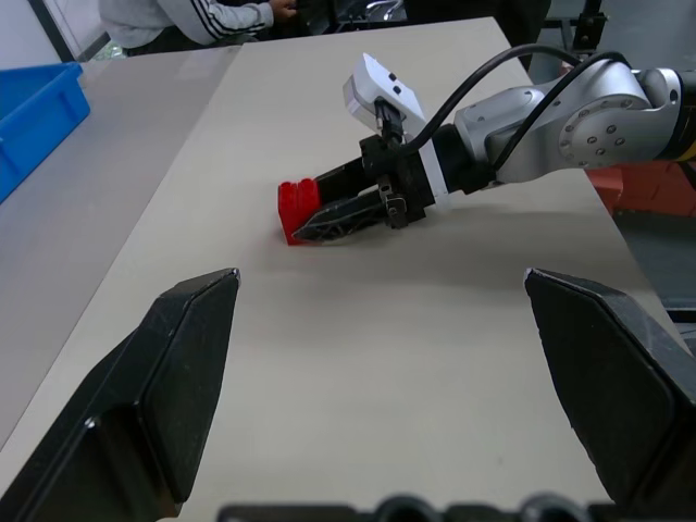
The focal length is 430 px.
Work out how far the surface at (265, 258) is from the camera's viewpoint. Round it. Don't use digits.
thirty-two centimetres
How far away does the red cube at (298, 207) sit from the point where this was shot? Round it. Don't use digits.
thirty-one centimetres
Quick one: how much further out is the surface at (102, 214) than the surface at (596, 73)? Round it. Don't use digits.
fourteen centimetres
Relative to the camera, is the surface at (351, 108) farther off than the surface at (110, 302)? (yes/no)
no
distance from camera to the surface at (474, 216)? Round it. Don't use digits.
thirty-three centimetres
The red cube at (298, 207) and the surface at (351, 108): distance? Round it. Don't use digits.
eight centimetres
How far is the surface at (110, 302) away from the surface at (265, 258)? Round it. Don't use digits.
twelve centimetres
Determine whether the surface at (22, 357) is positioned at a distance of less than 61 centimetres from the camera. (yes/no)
yes
